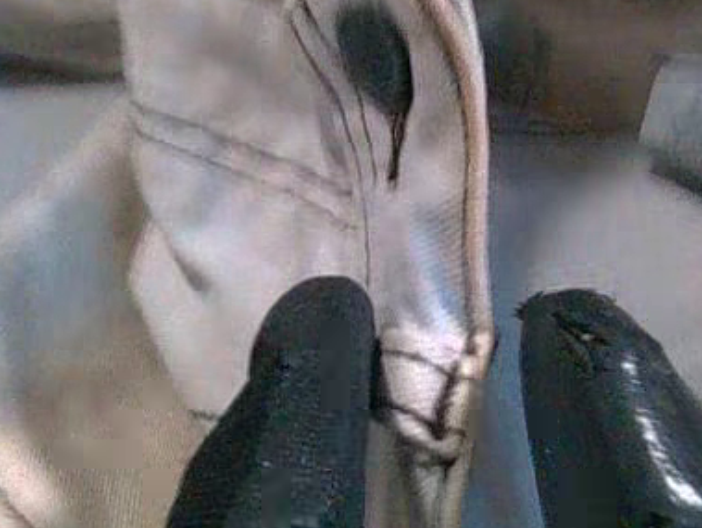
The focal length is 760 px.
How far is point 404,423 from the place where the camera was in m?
0.089

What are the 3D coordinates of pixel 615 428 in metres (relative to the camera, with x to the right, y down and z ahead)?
(0.025, 0.016, 0.071)

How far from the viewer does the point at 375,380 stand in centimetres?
9.2

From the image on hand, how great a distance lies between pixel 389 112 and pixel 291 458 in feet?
0.170

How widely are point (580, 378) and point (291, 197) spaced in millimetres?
66

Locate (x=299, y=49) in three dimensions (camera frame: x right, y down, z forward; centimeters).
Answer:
(-0.8, -3.5, 12.1)

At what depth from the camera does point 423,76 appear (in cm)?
9.0

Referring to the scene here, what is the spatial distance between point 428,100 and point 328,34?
2.3 cm

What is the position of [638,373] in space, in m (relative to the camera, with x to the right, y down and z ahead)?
(0.029, 0.011, 0.073)

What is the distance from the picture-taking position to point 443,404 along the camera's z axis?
88 mm

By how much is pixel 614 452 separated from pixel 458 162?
0.040m

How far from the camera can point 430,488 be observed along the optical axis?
87 millimetres

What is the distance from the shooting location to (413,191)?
0.315ft

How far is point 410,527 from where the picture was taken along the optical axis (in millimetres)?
87

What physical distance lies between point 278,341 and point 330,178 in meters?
0.047

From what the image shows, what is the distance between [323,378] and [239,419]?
1.2 centimetres

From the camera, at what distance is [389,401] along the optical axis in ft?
0.298

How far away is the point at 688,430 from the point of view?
2.53 inches
